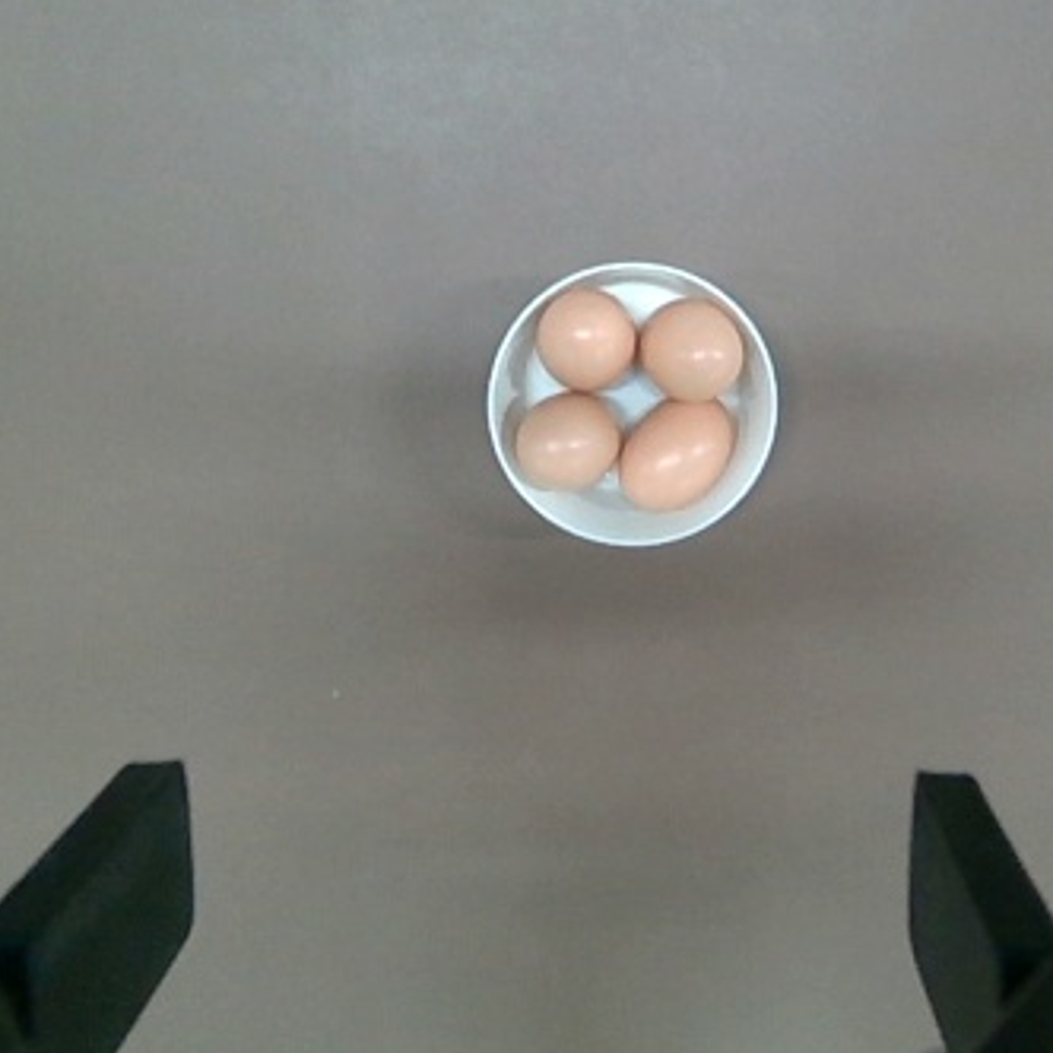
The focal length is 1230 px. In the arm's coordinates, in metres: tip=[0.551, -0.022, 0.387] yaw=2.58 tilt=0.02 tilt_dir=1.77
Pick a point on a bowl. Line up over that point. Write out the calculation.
Bowl: at (594, 512)
Where the gripper would land: (598, 388)
Gap right in the picture ~ -0.003 m
Gap up in the picture ~ -0.055 m
Picture right, in the arm's axes = (cos(yaw), sin(yaw)) = (cos(2.58), sin(2.58)) = (-0.846, 0.533)
Picture up, in the arm's axes = (-sin(yaw), cos(yaw)) = (-0.533, -0.846)
Move = gap right * picture right + gap up * picture up = -0.003 * (-0.846, 0.533) + (-0.055) * (-0.533, -0.846) = (0.032, 0.045) m
Goal = tip + move = (0.551, -0.022) + (0.032, 0.045) = (0.583, 0.023) m
Length of the move = sqrt(0.032**2 + 0.045**2) = 0.055 m
Lined up to begin with (within 0.02 m)? 0.055 >= 0.02, so no
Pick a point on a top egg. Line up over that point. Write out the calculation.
Top egg: at (582, 331)
Where the gripper would land: (598, 388)
Gap right in the picture ~ -0.006 m
Gap up in the picture ~ 0.025 m
Picture right, in the arm's axes = (cos(yaw), sin(yaw)) = (cos(2.58), sin(2.58)) = (-0.846, 0.533)
Picture up, in the arm's axes = (-sin(yaw), cos(yaw)) = (-0.533, -0.846)
Move = gap right * picture right + gap up * picture up = -0.006 * (-0.846, 0.533) + 0.025 * (-0.533, -0.846) = (-0.008, -0.024) m
Goal = tip + move = (0.551, -0.022) + (-0.008, -0.024) = (0.543, -0.046) m
Length of the move = sqrt((-0.008)**2 + (-0.024)**2) = 0.025 m
Lined up to begin with (within 0.02 m)? 0.025 >= 0.02, so no
